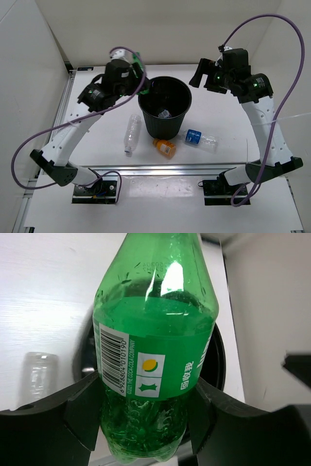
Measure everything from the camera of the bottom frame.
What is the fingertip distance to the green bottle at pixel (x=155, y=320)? 82 millimeters
